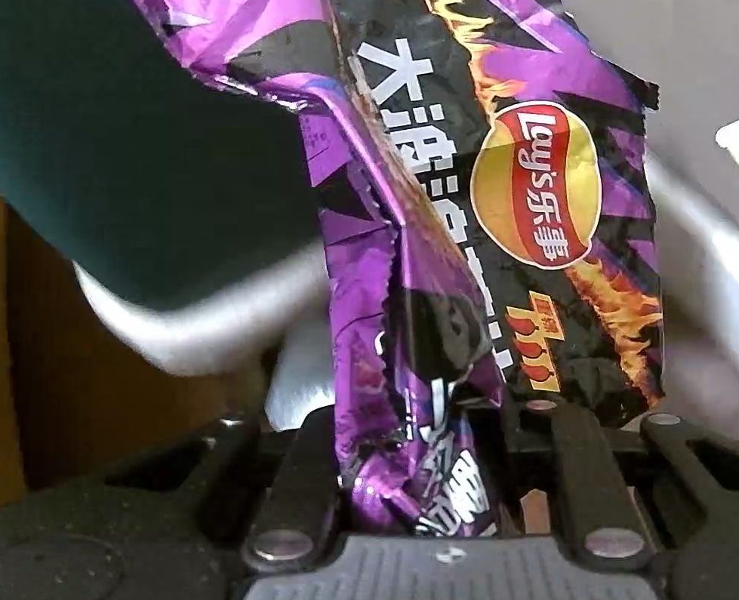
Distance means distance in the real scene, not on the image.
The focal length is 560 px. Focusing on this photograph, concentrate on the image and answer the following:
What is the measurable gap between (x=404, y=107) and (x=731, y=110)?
253mm

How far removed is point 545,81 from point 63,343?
540mm

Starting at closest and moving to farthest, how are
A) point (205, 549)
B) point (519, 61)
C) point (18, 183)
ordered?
point (205, 549) → point (519, 61) → point (18, 183)

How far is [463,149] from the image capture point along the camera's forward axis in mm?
179

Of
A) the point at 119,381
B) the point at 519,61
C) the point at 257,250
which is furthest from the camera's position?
the point at 119,381

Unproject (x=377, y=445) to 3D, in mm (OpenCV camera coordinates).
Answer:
(1, 22, 84)

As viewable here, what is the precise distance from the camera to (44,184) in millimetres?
241

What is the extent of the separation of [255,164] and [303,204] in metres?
0.046

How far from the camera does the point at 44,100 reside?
20.2 cm

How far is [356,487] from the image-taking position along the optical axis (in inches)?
3.19

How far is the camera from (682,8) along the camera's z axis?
0.275 meters

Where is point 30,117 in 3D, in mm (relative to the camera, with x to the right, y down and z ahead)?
(-152, -73, 206)

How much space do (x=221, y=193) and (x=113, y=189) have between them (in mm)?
59

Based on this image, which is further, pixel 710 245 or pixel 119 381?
pixel 119 381

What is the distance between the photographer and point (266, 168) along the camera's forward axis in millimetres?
289

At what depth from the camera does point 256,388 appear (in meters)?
0.467

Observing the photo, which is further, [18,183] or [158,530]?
[18,183]

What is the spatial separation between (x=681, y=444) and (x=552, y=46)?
6.00 inches

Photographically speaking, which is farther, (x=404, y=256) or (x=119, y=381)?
(x=119, y=381)

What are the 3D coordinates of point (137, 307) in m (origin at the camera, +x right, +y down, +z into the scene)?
(-0.151, 0.008, 0.346)

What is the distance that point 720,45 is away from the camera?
0.264m

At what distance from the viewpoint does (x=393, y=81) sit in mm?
172
